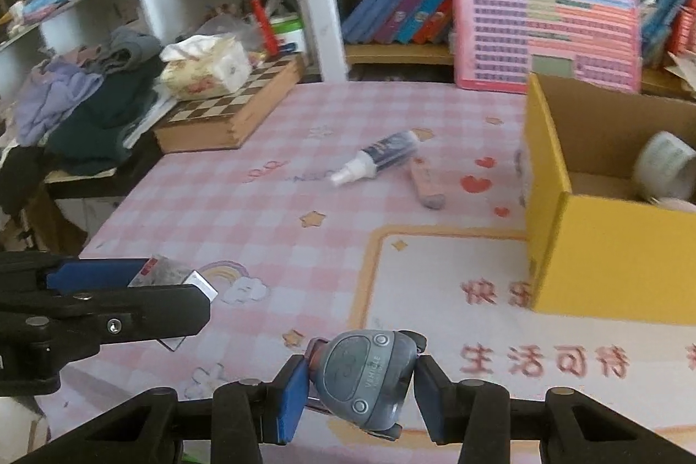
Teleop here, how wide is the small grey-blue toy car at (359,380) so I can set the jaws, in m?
0.037 meters
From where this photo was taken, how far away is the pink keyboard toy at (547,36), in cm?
52.7 centimeters
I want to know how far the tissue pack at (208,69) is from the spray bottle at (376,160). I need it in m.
0.311 meters
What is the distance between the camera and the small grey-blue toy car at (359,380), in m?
0.135 meters
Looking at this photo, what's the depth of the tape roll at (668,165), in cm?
31.4 centimeters
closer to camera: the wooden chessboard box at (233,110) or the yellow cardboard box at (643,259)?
the yellow cardboard box
